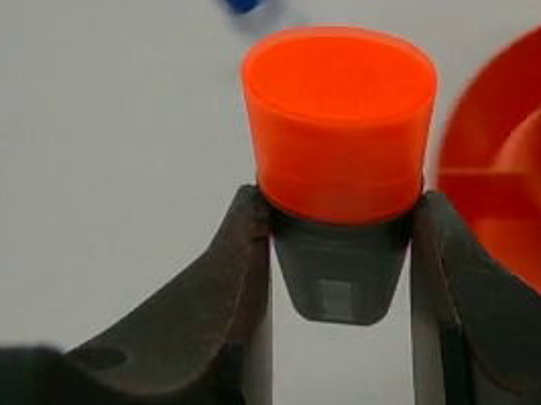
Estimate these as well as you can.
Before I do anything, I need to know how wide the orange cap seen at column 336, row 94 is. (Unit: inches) 1.0 in
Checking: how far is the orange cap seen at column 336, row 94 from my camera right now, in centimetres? 11.6 cm
